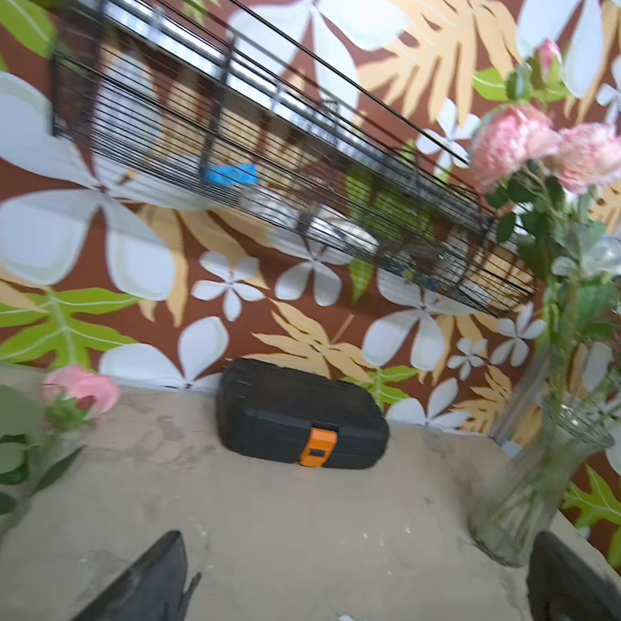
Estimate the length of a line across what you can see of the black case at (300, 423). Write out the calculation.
True size ≈ 13.6 cm
Edges: (291, 462), (312, 374)
Size in pixels = √((312 − 291)² + (462 − 374)²) = 90 px
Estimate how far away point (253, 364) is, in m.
0.559
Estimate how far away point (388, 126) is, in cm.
52.7
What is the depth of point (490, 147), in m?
0.335
